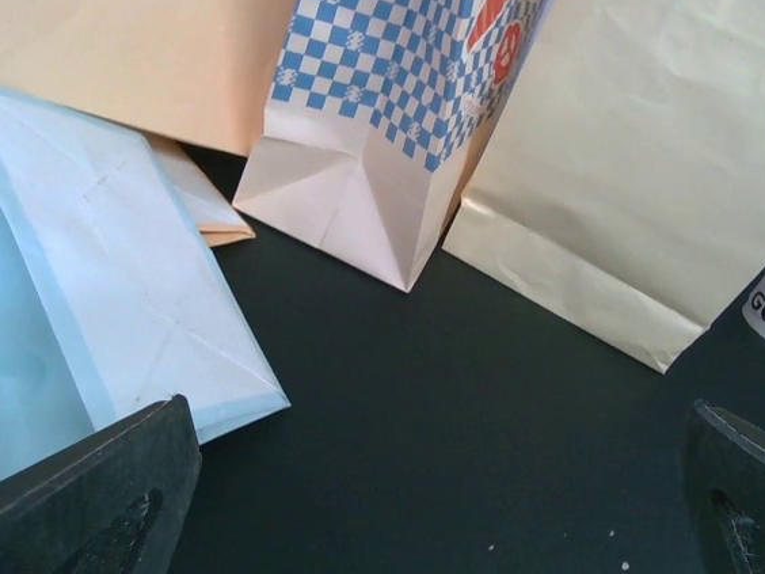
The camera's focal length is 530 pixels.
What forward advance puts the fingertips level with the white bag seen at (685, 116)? 10.4 inches
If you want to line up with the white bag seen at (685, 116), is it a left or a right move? Right
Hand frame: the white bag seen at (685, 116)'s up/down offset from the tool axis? Up 0.2 inches
